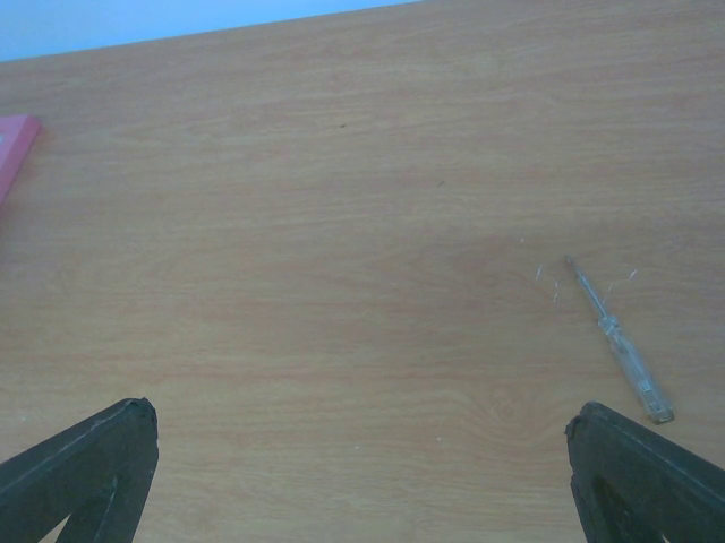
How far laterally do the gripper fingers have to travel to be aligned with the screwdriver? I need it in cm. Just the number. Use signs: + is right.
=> 17.9
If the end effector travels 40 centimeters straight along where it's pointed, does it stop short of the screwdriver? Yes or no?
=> No.
